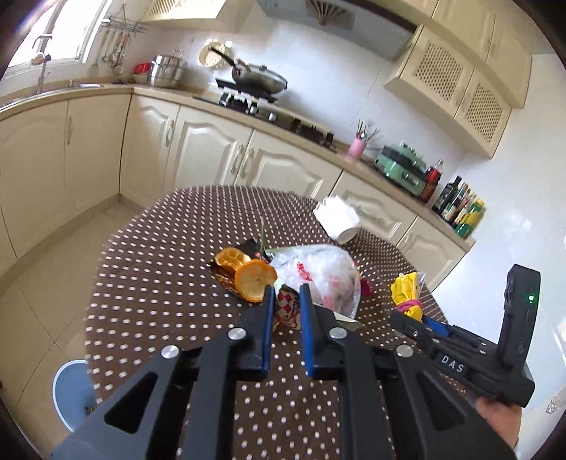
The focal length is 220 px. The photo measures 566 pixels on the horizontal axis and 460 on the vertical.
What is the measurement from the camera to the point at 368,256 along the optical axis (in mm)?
399

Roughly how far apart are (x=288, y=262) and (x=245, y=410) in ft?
0.516

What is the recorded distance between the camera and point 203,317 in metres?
0.176

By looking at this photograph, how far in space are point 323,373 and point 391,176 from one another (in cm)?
106.4

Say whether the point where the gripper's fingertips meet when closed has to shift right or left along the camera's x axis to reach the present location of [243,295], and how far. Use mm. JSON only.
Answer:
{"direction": "left", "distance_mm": 40}

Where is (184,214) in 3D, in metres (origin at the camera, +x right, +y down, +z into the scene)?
(-0.141, -0.030, 0.280)

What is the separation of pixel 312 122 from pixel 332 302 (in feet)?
2.939

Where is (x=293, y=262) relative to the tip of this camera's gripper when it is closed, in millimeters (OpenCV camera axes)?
(9, -6, 107)

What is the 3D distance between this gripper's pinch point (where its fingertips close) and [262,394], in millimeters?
91

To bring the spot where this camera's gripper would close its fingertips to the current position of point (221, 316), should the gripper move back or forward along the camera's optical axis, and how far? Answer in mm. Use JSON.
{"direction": "forward", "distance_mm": 54}

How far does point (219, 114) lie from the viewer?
0.813 meters

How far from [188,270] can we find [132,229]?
95mm

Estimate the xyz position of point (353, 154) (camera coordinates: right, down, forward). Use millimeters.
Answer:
(396, -475, 1159)

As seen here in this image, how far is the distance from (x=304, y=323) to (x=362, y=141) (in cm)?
126.9

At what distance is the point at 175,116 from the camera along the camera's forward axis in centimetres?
84.6

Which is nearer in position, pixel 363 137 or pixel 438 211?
pixel 438 211

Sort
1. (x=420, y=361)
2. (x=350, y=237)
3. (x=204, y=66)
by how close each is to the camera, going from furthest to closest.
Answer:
(x=204, y=66)
(x=350, y=237)
(x=420, y=361)

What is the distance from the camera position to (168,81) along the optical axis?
1048 mm

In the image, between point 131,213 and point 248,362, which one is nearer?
point 248,362

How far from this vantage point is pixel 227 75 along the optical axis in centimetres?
117.1

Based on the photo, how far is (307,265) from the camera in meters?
0.239

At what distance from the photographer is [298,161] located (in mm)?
864

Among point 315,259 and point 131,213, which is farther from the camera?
point 131,213

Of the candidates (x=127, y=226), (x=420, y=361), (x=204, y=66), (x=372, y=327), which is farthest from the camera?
(x=204, y=66)

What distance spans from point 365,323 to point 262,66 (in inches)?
48.65

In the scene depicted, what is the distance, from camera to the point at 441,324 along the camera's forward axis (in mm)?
187

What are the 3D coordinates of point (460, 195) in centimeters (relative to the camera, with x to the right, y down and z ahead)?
(96.1, -22.5, 89.8)
